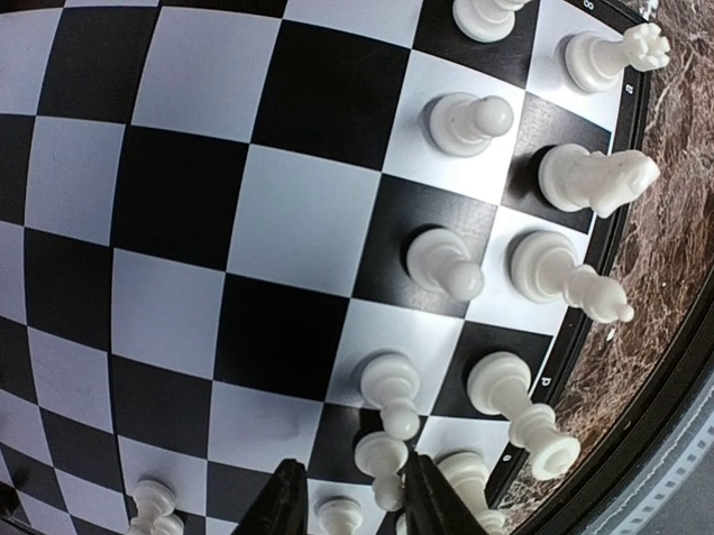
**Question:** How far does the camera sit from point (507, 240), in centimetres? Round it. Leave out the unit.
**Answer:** 10

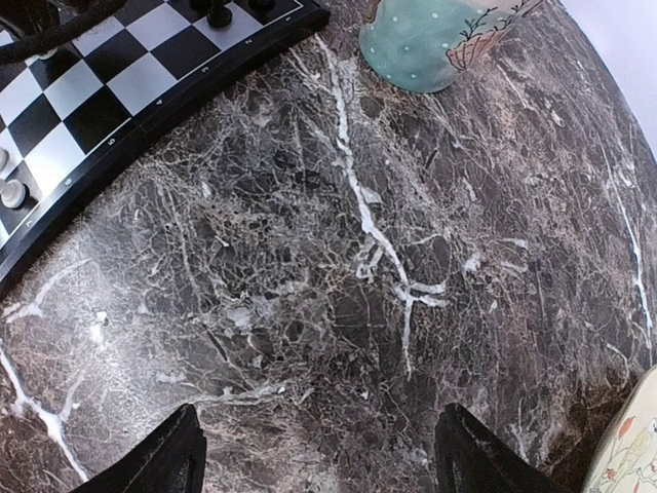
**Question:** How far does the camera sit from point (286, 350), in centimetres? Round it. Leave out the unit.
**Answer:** 17

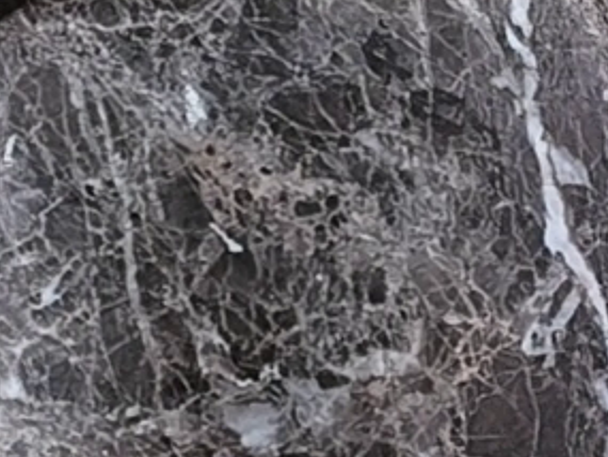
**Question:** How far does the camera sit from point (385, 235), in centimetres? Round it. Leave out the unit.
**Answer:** 16

